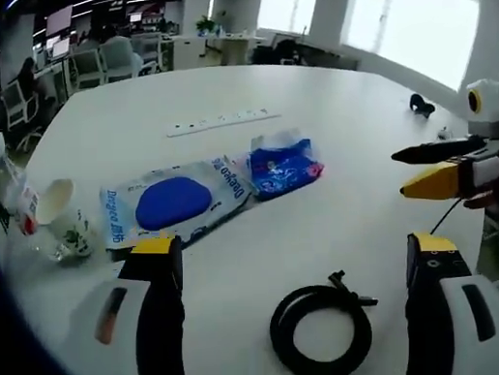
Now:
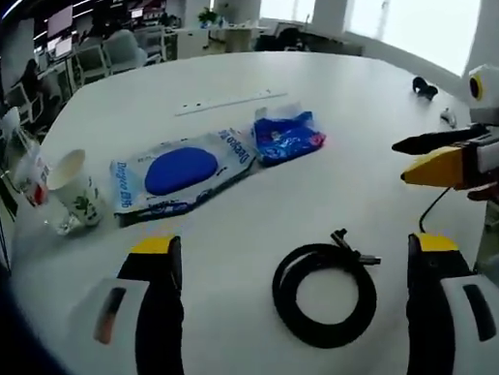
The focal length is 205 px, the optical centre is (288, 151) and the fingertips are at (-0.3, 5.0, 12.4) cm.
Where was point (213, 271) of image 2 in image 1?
[210, 311]
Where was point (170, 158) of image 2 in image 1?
[162, 188]
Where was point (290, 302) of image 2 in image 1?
[287, 340]
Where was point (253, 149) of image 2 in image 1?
[249, 184]
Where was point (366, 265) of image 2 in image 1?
[364, 305]
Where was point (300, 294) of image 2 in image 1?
[297, 333]
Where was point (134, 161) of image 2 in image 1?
[125, 189]
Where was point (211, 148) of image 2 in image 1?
[204, 179]
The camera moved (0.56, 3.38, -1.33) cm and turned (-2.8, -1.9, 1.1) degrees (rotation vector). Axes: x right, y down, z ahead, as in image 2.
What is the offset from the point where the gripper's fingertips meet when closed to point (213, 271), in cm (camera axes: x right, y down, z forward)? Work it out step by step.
Match in image 1: (210, 311)
Lens distortion: too large to triangulate
Depth by eye: about 16.9 cm
Right of the camera: about -7.4 cm
Down from the camera: about 11.9 cm
Offset = (right, down, depth) - fingertips = (-7.4, 11.9, 16.9) - (-0.3, 5.0, 12.4) = (-7.1, 6.9, 4.5) cm
Between the fingers? no
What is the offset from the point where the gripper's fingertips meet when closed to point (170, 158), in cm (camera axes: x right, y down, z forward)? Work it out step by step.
Match in image 1: (162, 188)
Lens distortion: too large to triangulate
Depth by eye: about 26.7 cm
Right of the camera: about -17.3 cm
Down from the camera: about 1.0 cm
Offset = (right, down, depth) - fingertips = (-17.3, 1.0, 26.7) - (-0.3, 5.0, 12.4) = (-17.0, -4.0, 14.3) cm
Between the fingers? no
